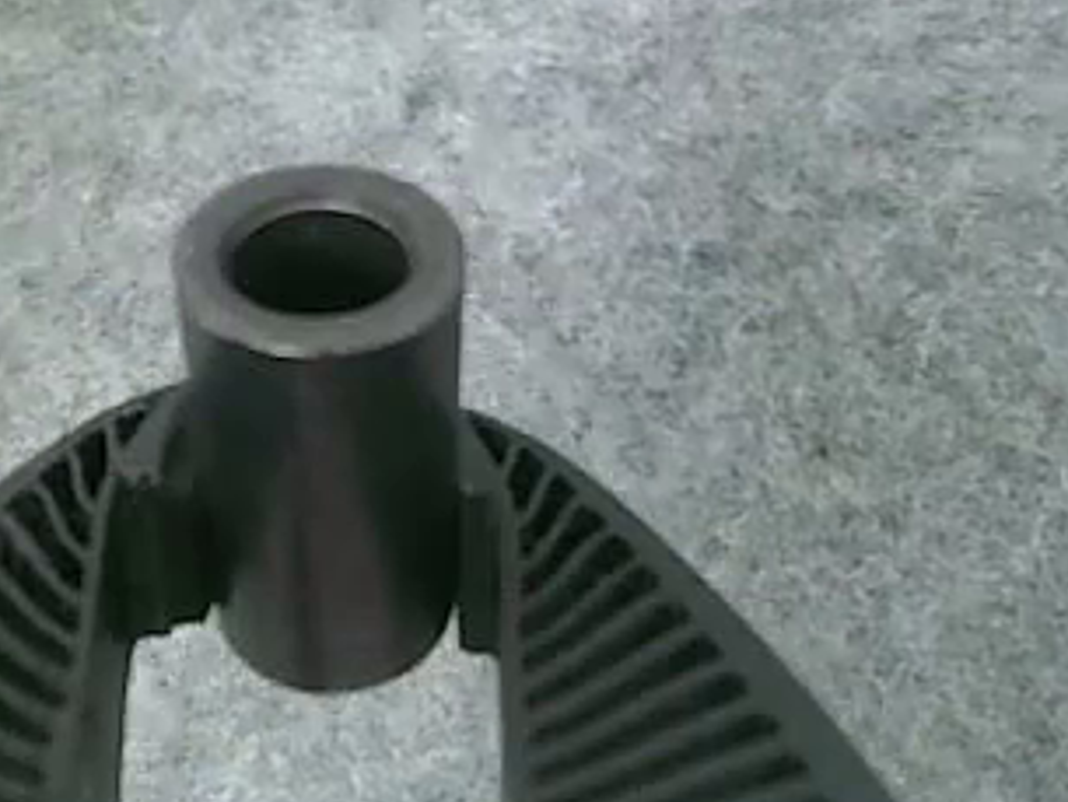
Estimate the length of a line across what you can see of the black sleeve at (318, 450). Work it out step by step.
Physical span ≈ 4.0 cm
Endpoints: (318, 166), (318, 691)
Span in pixels = 691 - 166 = 525 px
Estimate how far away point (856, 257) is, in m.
0.234
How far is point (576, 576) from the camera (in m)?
0.107
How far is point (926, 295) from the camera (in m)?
0.230
